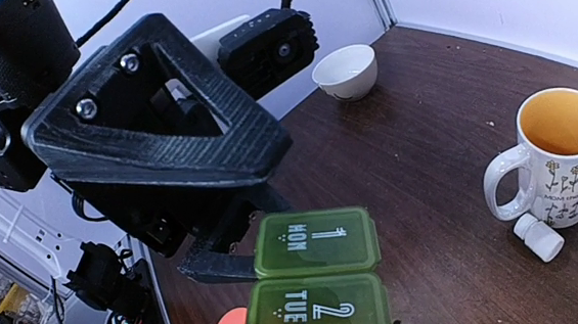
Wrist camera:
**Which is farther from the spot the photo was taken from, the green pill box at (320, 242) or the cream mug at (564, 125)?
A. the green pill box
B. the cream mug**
B

